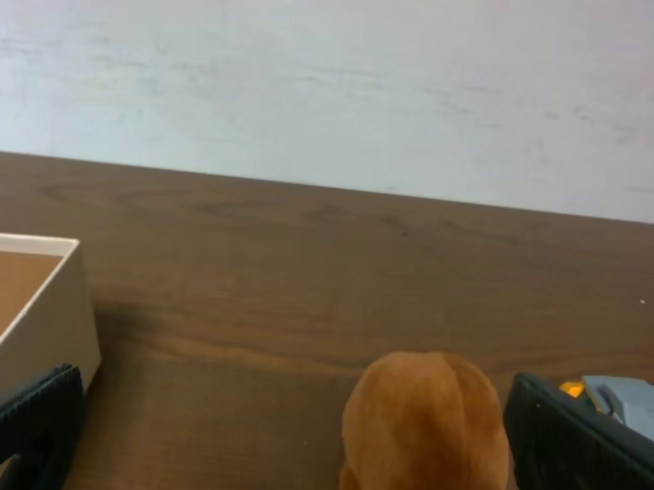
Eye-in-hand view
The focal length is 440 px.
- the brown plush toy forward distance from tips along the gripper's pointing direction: 7.6 cm
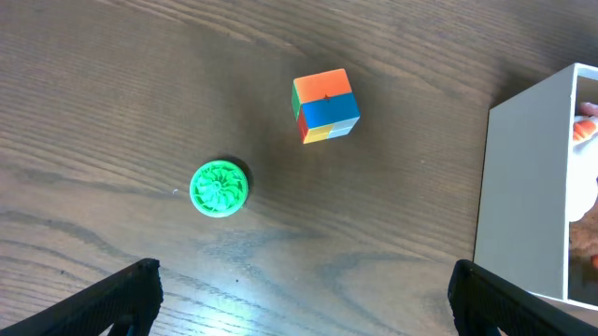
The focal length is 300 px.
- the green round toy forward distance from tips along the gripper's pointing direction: 16.6 cm
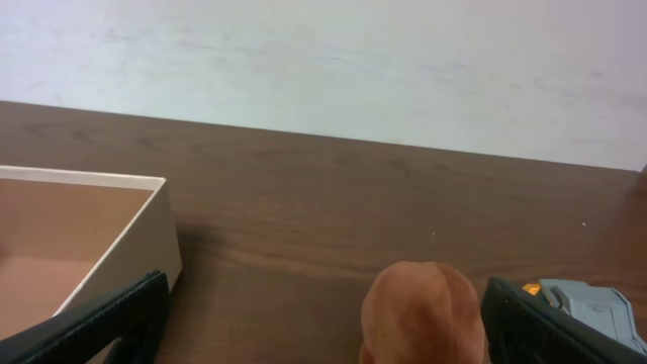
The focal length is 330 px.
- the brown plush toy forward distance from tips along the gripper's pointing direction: 7.6 cm
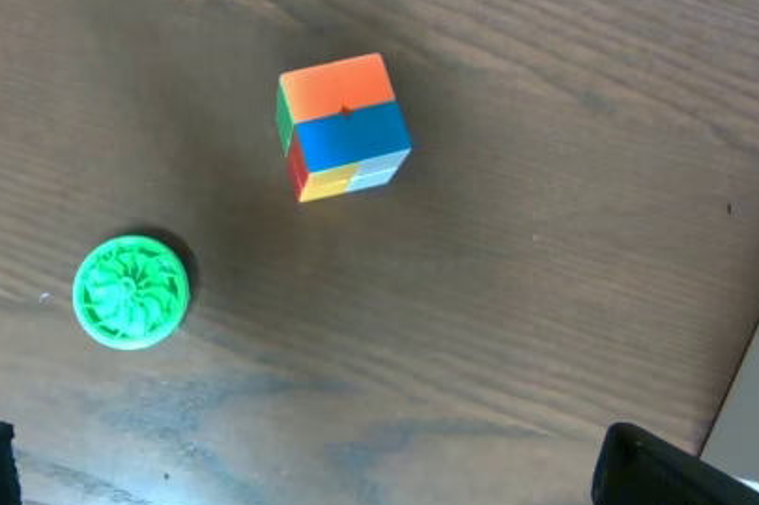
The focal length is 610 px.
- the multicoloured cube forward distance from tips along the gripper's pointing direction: 19.6 cm
